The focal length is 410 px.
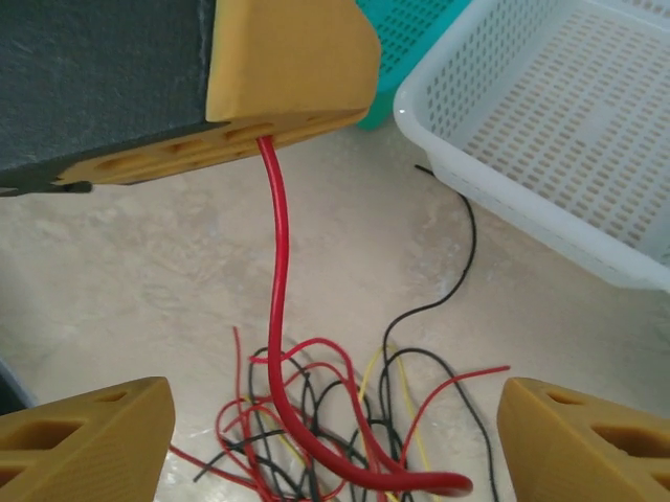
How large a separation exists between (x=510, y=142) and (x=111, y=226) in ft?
1.32

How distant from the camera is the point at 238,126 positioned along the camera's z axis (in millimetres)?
66

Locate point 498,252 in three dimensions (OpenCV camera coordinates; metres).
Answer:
(0.147, 0.004, 0.364)

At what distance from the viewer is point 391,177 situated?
0.40m

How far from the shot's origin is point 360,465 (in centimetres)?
31.7

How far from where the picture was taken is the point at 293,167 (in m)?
0.42

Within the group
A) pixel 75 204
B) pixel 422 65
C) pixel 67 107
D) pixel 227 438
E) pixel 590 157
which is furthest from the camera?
pixel 75 204

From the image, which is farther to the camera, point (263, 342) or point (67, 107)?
point (263, 342)

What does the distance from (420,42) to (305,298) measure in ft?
0.76

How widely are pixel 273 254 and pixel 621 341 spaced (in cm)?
30.1

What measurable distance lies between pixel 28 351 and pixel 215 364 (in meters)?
0.18

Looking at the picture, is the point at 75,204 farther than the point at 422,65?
Yes

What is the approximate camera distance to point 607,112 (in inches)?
15.48

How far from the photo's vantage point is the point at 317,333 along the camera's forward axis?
357 millimetres

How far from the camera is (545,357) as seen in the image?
0.33 meters

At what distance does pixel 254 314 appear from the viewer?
369 millimetres

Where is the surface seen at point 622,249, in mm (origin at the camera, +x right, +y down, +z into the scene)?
(176, 1, 249)
